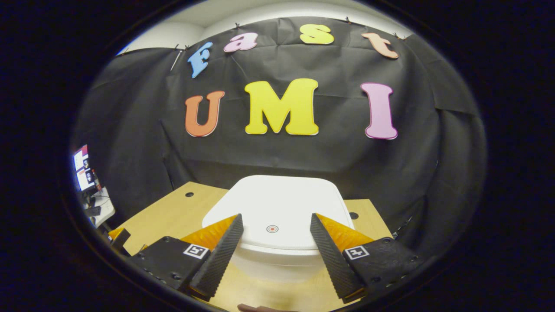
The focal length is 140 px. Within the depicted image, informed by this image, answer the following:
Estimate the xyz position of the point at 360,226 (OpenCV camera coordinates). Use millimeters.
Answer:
(334, 306, 430)

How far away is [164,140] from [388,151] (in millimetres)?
1382

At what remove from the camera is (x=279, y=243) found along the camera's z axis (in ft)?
0.413

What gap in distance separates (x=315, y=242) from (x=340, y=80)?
0.680m

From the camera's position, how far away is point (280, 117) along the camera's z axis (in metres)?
0.603

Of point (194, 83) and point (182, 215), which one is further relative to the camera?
point (194, 83)

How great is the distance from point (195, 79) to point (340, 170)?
3.495ft

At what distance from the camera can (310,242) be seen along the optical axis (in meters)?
0.125

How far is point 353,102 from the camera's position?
1.623 ft

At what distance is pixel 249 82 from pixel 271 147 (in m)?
0.404

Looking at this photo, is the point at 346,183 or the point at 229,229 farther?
the point at 346,183

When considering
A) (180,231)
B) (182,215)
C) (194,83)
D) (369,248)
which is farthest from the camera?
(194,83)

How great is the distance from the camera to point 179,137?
736mm

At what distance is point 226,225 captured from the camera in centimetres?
11.9

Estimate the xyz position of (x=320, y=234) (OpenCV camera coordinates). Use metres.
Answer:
(0.040, 0.081, 0.111)

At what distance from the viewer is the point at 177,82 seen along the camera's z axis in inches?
25.22

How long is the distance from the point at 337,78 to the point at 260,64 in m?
0.394

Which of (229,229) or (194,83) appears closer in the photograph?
(229,229)

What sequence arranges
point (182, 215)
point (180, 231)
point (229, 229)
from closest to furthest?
point (229, 229) < point (180, 231) < point (182, 215)

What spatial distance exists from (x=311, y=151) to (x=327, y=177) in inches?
6.57

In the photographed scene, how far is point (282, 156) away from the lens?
0.656 meters

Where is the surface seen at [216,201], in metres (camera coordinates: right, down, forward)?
(-0.326, 0.238, 0.635)

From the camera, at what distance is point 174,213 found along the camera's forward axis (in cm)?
48.8
